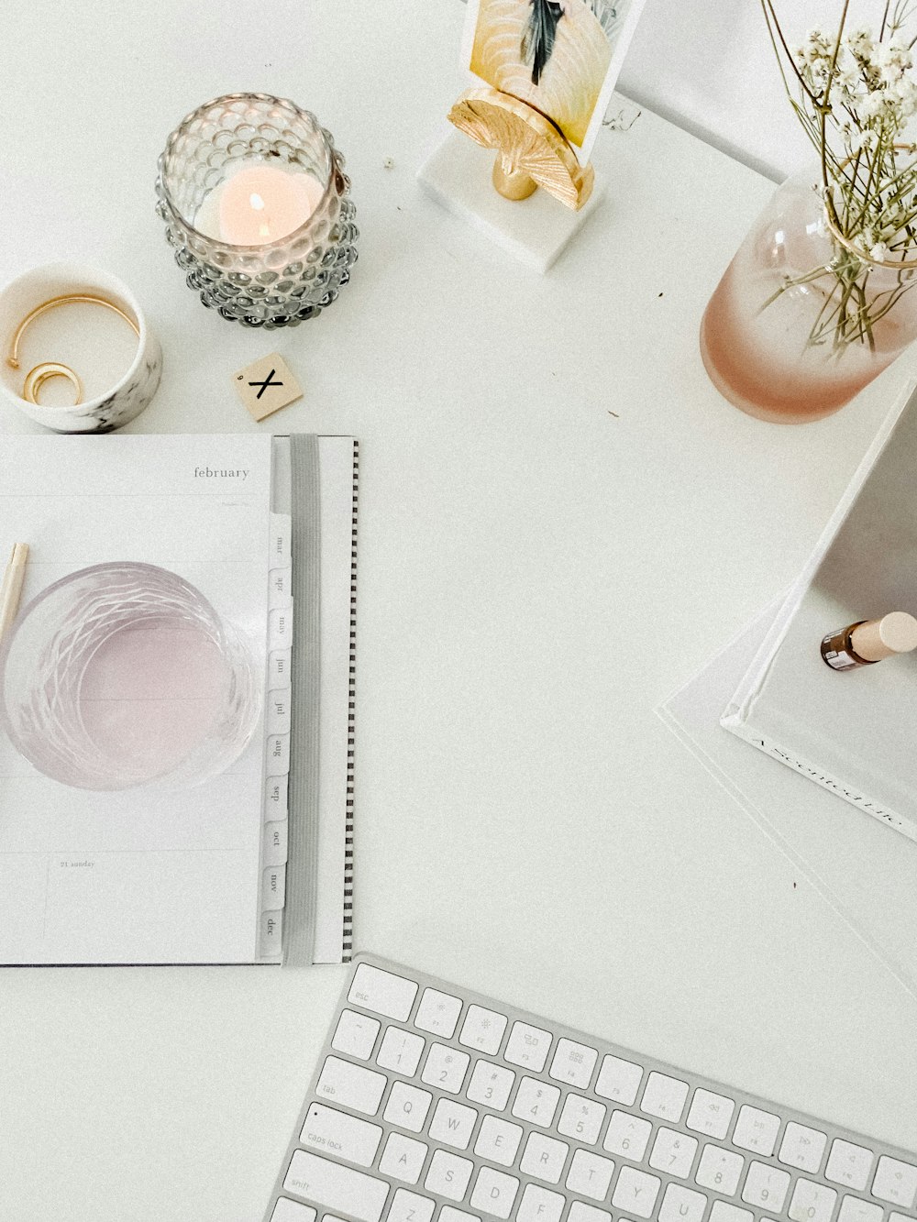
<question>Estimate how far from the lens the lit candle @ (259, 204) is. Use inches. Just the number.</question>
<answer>20.7</answer>
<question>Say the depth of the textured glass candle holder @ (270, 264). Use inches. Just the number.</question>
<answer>19.9</answer>
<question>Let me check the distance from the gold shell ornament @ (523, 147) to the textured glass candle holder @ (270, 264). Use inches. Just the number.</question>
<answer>4.2</answer>
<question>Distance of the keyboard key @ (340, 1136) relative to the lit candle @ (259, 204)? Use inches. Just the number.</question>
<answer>13.8</answer>
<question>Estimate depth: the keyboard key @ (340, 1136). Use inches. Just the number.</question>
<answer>19.1</answer>
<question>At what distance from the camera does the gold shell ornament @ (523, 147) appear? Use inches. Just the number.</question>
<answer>20.3</answer>
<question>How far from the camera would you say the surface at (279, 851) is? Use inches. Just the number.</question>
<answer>19.8</answer>
